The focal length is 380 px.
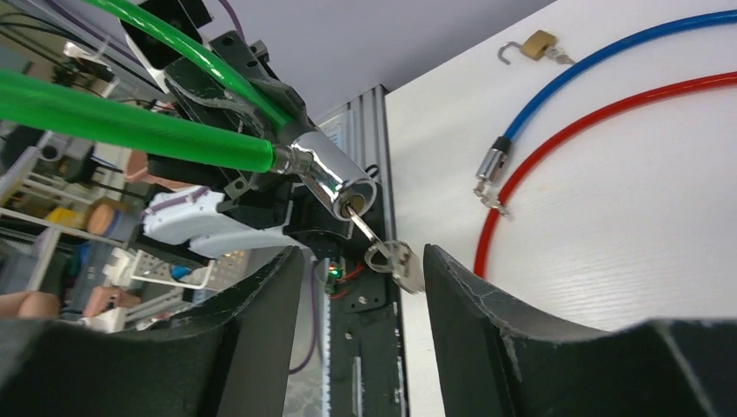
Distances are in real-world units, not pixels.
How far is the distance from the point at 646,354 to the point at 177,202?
515 millimetres

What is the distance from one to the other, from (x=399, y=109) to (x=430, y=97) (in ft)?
0.197

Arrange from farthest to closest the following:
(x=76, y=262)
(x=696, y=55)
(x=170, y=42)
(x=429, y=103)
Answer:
1. (x=76, y=262)
2. (x=429, y=103)
3. (x=696, y=55)
4. (x=170, y=42)

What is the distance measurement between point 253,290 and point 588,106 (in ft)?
1.563

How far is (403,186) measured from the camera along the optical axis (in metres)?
0.572

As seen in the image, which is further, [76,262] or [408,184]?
[76,262]

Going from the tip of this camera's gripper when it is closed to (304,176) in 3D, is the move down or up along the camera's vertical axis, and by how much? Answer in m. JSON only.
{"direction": "up", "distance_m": 0.030}

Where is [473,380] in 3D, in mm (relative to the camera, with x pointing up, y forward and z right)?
(-38, 83, 24)

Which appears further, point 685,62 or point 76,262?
point 76,262

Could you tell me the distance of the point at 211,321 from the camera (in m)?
0.075

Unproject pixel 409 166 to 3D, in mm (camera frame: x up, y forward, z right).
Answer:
(67, 579, 66)

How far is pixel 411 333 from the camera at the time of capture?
18.58 inches

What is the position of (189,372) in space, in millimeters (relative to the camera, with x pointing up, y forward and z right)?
(-24, 56, -26)

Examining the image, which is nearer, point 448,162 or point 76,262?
point 448,162

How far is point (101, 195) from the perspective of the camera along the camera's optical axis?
2.863 meters

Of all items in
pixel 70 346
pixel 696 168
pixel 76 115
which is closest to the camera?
pixel 70 346

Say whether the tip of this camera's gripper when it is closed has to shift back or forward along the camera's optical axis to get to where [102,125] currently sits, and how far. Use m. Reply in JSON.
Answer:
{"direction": "back", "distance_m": 0.046}

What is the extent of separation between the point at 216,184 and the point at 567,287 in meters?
0.368

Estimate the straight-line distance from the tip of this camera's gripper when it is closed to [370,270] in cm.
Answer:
38.7

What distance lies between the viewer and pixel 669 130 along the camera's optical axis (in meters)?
0.382

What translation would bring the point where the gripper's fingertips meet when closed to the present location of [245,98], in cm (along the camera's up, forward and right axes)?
(7.5, 4.6, -6.2)

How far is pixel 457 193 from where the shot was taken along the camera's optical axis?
0.508 meters

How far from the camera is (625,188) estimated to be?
15.24 inches

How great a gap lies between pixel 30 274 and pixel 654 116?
332.5 centimetres

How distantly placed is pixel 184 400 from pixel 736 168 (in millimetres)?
465

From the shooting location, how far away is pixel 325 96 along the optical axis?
0.728 meters

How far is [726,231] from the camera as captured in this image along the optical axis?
327 mm
